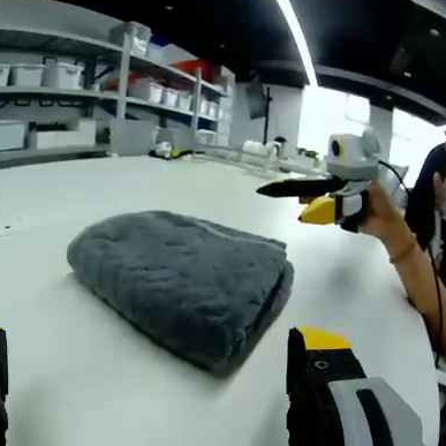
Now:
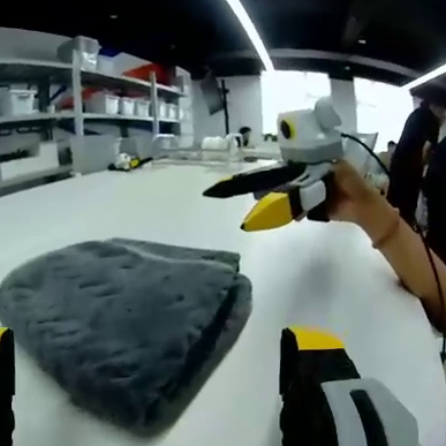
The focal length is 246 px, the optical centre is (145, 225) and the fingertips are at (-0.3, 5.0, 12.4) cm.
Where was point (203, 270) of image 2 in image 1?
[264, 248]
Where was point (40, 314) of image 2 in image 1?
[130, 262]
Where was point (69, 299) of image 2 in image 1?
[158, 253]
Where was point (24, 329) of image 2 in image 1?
[113, 274]
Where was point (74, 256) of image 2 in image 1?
[153, 220]
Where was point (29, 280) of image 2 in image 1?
[113, 234]
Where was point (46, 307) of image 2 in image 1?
[136, 257]
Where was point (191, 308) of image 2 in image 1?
[262, 272]
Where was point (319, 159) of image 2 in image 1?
[359, 178]
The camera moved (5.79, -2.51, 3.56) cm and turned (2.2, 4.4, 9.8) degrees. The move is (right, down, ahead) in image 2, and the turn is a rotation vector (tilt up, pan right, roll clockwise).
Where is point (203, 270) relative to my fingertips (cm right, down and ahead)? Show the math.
Match in image 1: (264, 248)
Lens distortion: too large to triangulate
Depth ≈ 20.4 cm
Right of the camera ≈ 5.0 cm
Down from the camera ≈ 3.9 cm
From the fingertips = (right, down, depth) - fingertips = (5.0, 3.9, 20.4) - (-0.3, 5.0, 12.4) = (5.3, -1.1, 8.0) cm
Between the fingers? no
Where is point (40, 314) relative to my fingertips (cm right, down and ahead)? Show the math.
Match in image 1: (130, 262)
Lens distortion: too large to triangulate
Depth ≈ 16.5 cm
Right of the camera ≈ -7.9 cm
Down from the camera ≈ 6.7 cm
From the fingertips = (right, down, depth) - fingertips = (-7.9, 6.7, 16.5) - (-0.3, 5.0, 12.4) = (-7.6, 1.7, 4.1) cm
Between the fingers? no
